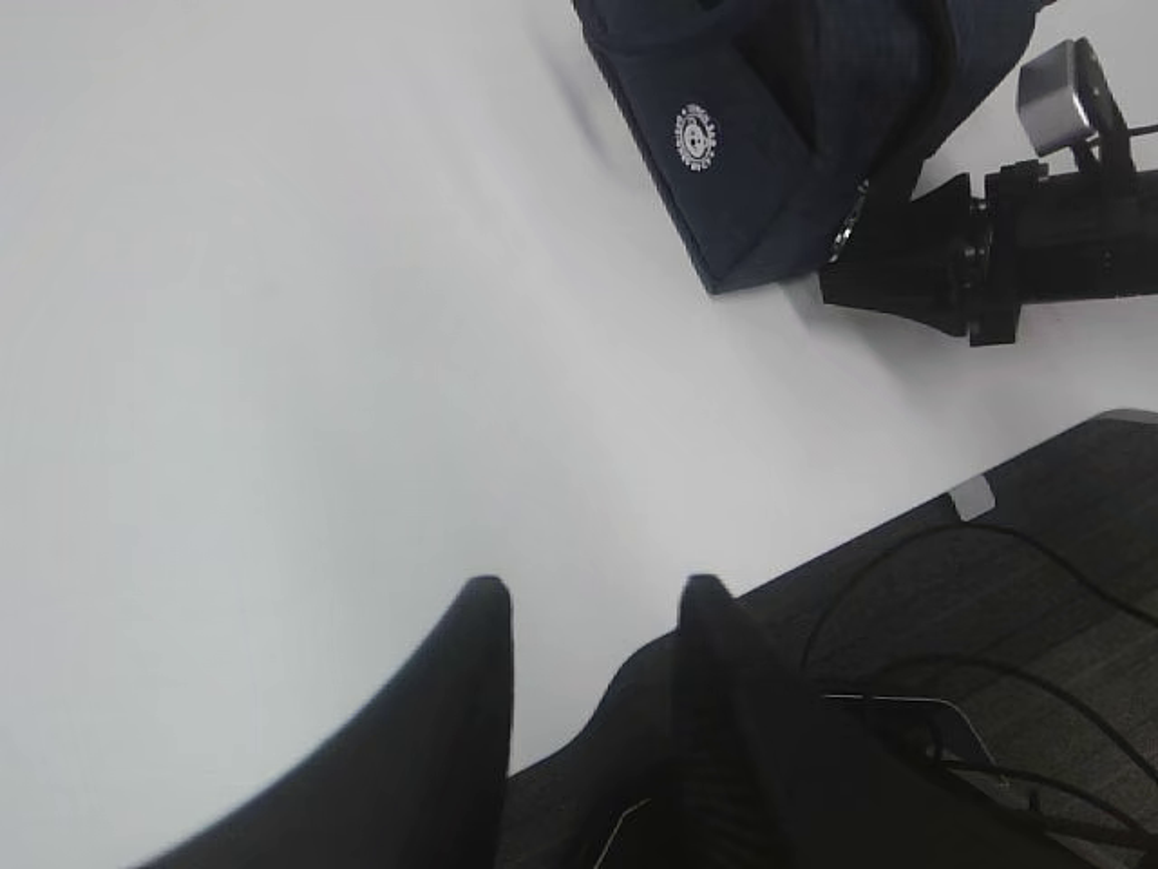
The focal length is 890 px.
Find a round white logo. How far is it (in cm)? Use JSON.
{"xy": [693, 122], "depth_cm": 48.2}
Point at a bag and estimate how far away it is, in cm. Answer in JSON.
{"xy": [766, 107], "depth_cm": 42.7}
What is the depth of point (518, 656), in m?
0.461
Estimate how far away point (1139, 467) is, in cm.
130.1
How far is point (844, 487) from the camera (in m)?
0.504
